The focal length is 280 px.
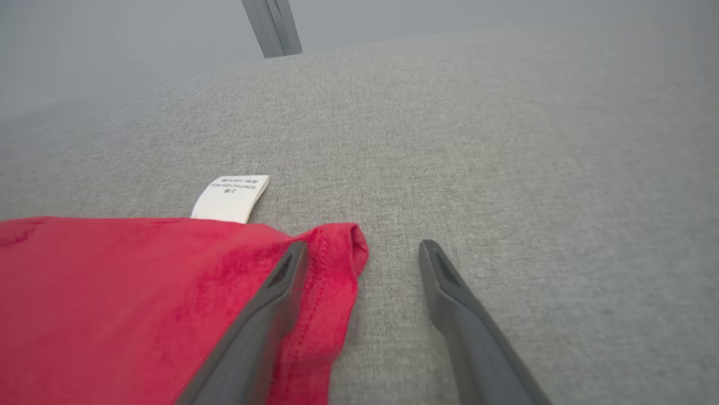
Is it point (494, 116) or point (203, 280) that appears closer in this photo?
point (203, 280)

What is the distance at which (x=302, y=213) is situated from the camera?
12.2 centimetres

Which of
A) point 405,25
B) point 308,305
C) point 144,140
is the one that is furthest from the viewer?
point 405,25

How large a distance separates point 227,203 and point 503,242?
4.62 inches

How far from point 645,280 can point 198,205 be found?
0.177m

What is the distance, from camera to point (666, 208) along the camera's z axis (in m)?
0.103

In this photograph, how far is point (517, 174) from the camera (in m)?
0.121

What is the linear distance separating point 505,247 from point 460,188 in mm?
31

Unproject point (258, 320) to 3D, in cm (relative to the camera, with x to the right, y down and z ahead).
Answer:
(-2.5, 3.0, 6.9)

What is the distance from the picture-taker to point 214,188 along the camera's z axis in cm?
13.4

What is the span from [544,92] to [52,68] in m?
0.830

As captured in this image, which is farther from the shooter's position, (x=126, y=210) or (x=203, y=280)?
(x=126, y=210)

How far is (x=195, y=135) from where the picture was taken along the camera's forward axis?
0.173m

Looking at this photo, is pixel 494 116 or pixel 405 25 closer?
pixel 494 116

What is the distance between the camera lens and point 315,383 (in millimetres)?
81

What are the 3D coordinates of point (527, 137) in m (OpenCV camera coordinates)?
(0.083, -0.031, 0.135)

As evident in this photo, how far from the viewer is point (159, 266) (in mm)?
108

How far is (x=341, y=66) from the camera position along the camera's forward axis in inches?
8.23

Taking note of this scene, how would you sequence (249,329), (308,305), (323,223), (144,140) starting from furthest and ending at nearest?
(144,140) → (323,223) → (308,305) → (249,329)

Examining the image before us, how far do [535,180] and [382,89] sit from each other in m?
0.107

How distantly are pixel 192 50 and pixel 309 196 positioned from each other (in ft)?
1.720

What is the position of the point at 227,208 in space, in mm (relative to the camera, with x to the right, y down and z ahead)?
(-59, 3, 124)

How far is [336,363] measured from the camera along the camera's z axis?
0.087 m
